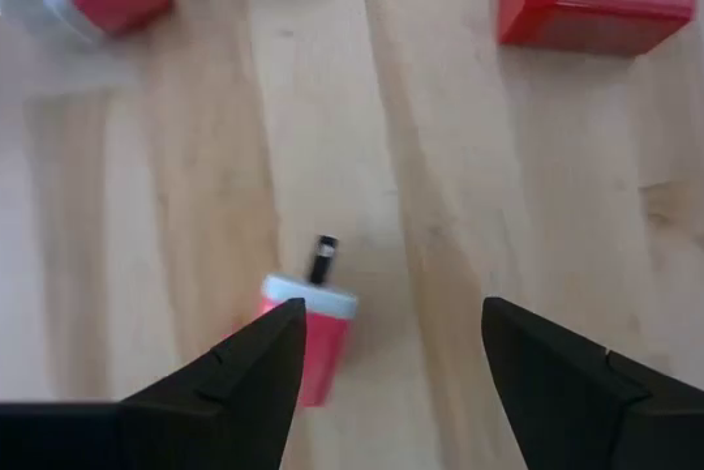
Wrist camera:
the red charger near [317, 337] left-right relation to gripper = left
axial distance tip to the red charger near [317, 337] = 8 mm
